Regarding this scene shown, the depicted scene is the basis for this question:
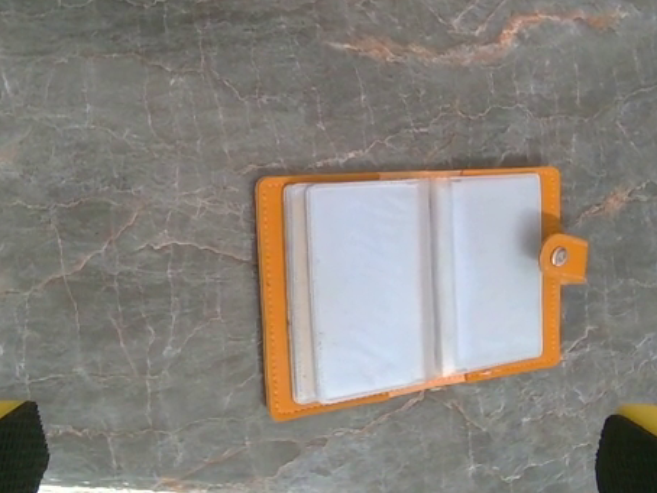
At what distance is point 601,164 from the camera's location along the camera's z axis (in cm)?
31.5

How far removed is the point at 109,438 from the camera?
0.743 ft

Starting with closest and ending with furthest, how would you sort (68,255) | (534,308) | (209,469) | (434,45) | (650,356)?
(68,255)
(209,469)
(434,45)
(534,308)
(650,356)

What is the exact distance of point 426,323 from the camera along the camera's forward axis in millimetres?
267

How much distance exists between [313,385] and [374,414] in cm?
4.3

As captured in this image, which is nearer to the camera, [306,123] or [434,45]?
[306,123]

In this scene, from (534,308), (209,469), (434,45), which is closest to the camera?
(209,469)

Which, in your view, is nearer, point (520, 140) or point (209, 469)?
point (209, 469)

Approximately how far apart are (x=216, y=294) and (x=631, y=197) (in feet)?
0.789

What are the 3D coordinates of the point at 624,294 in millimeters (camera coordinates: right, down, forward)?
(168, 27, 328)

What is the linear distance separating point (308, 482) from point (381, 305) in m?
0.087

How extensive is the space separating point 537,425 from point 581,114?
16.9 centimetres

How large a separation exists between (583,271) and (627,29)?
0.467ft

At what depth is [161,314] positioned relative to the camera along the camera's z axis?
0.756 feet

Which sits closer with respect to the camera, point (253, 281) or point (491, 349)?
point (253, 281)

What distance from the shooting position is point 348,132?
0.256 m

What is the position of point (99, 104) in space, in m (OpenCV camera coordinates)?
(-0.089, -0.055, 0.215)

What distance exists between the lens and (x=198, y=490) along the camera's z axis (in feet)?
0.795

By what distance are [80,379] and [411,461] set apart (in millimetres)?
159

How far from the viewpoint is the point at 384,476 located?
276mm

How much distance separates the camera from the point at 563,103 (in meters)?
0.302

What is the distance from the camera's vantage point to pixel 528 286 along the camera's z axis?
28.9 cm

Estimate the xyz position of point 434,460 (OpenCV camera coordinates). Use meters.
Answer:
(0.052, 0.105, 0.287)
